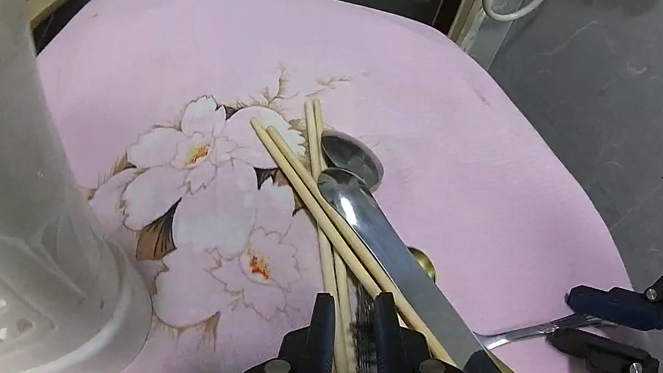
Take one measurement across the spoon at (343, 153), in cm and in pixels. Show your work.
True size ≈ 4.1 cm
Edge pixels: (320, 139), (383, 177)
Apparent size = √((383 − 320)² + (177 − 139)²) = 74 px
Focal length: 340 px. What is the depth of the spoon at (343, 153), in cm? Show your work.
Depth = focal length × true size ÷ apparent size = 340 × 4.1 ÷ 74 = 18.8 cm
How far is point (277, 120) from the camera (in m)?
0.188
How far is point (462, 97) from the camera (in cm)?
26.1
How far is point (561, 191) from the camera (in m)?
0.218
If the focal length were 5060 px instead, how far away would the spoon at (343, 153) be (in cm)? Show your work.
Depth = focal length × true size ÷ apparent size = 5060 × 4.1 ÷ 74 = 280.4 cm
